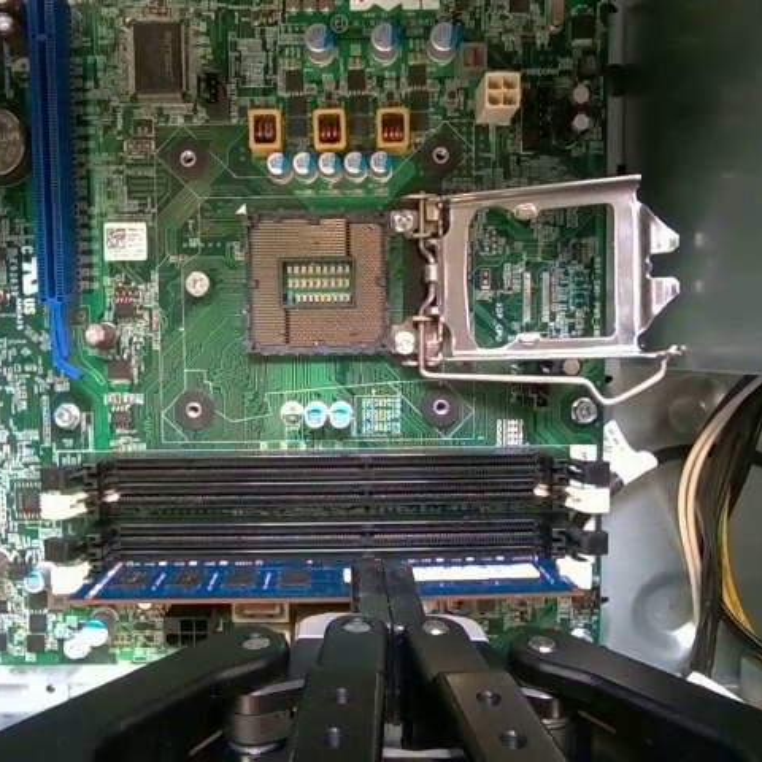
**which direction does the open processor socket need to be dragged to reach the motherboard at 164,351, right or left?**
left

**In which horizontal direction must the ram be translated to be centred in the frame?**
right

**Is the width of the open processor socket larger than 20 millimetres? (Y/N)**
Y

**in the photo, does the ram have to go down or up to get to the open processor socket?**
up

